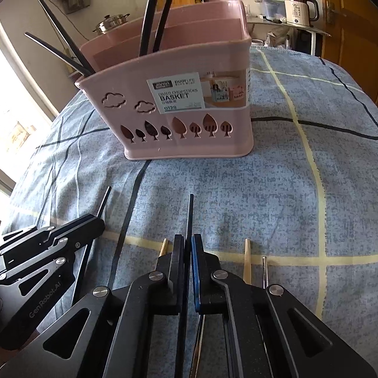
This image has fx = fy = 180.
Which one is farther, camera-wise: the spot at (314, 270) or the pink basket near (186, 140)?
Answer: The pink basket near (186, 140).
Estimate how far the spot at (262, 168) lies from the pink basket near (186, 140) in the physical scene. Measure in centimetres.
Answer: 7.5 centimetres.
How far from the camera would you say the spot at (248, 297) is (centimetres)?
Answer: 5.9 centimetres.
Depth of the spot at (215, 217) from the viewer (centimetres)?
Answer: 14.0 centimetres.
